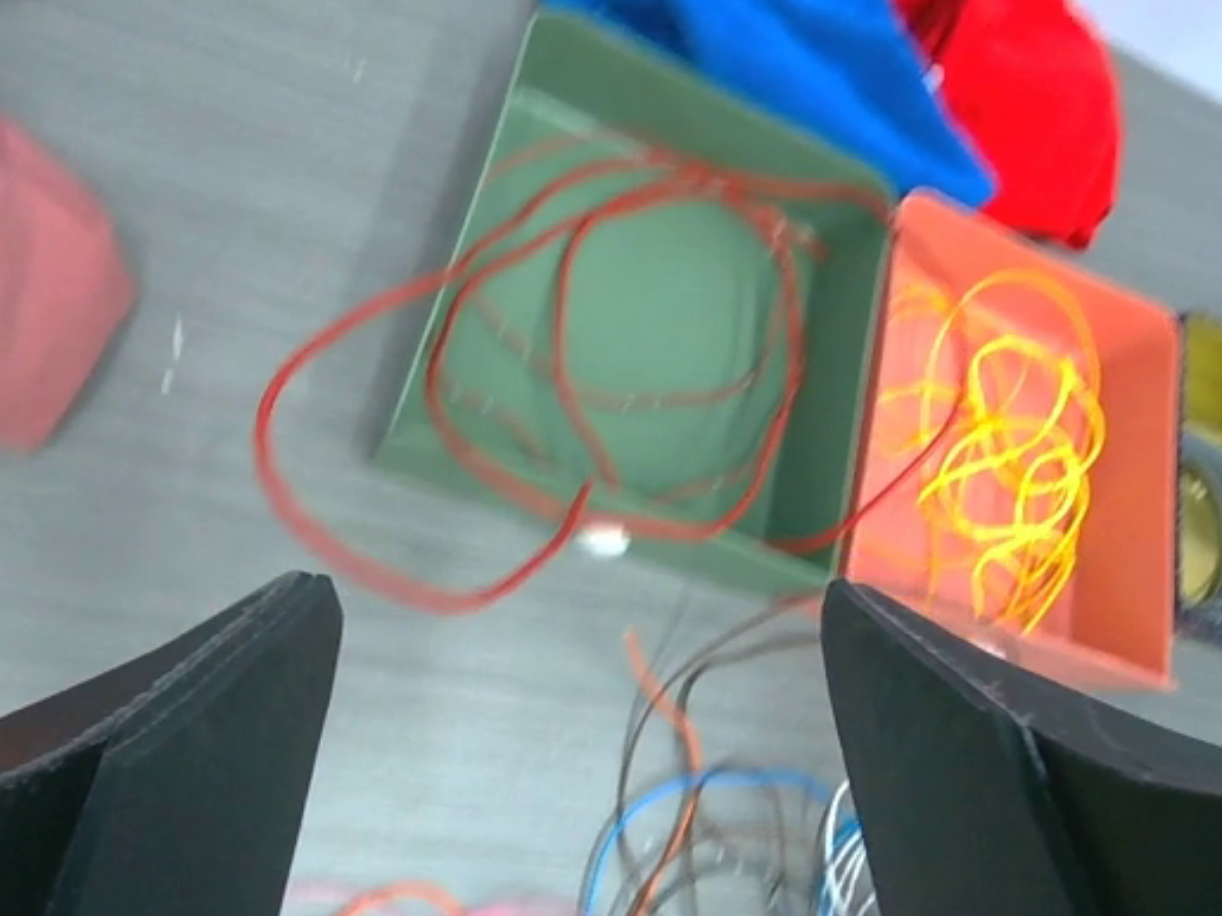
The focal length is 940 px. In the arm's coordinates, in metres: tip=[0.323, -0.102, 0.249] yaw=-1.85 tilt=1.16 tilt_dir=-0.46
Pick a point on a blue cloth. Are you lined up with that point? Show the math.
Blue cloth: at (784, 20)
Going straight down, the gripper lands at: (358, 673)
Gap right in the image: about 0.169 m
Gap up in the image: about 0.301 m
Image right, in the arm's axes = (cos(yaw), sin(yaw)) = (cos(-1.85), sin(-1.85)) = (-0.276, -0.961)
Image up, in the arm's axes = (-sin(yaw), cos(yaw)) = (0.961, -0.276)
Move = gap right * image right + gap up * image up = 0.169 * (-0.276, -0.961) + 0.301 * (0.961, -0.276) = (0.243, -0.245) m
Goal = tip + move = (0.323, -0.102) + (0.243, -0.245) = (0.566, -0.347) m
Distance to move = sqrt(0.243^2 + (-0.245)^2) = 0.345 m
Lined up (within 0.02 m)? 0.345 >= 0.02, so no
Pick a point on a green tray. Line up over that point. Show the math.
Green tray: at (675, 281)
Going straight down, the gripper lands at: (358, 673)
Gap right in the image: about 0.134 m
Gap up in the image: about 0.184 m
Image right, in the arm's axes = (cos(yaw), sin(yaw)) = (cos(-1.85), sin(-1.85)) = (-0.276, -0.961)
Image up, in the arm's axes = (-sin(yaw), cos(yaw)) = (0.961, -0.276)
Move = gap right * image right + gap up * image up = 0.134 * (-0.276, -0.961) + 0.184 * (0.961, -0.276) = (0.140, -0.180) m
Goal = tip + move = (0.323, -0.102) + (0.140, -0.180) = (0.463, -0.282) m
Distance to move = sqrt(0.140^2 + (-0.180)^2) = 0.228 m
Lined up before the move (within 0.02 m)? 0.228 >= 0.02, so no
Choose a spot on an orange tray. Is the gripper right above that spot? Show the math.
Orange tray: at (1133, 558)
Going straight down, the gripper lands at: (358, 673)
Gap right in the image: about 0.371 m
Gap up in the image: about 0.060 m
Image right, in the arm's axes = (cos(yaw), sin(yaw)) = (cos(-1.85), sin(-1.85)) = (-0.276, -0.961)
Image up, in the arm's axes = (-sin(yaw), cos(yaw)) = (0.961, -0.276)
Move = gap right * image right + gap up * image up = 0.371 * (-0.276, -0.961) + 0.060 * (0.961, -0.276) = (-0.045, -0.373) m
Goal = tip + move = (0.323, -0.102) + (-0.045, -0.373) = (0.278, -0.475) m
Distance to move = sqrt((-0.045)^2 + (-0.373)^2) = 0.376 m
Lined up (within 0.02 m)? 0.376 >= 0.02, so no
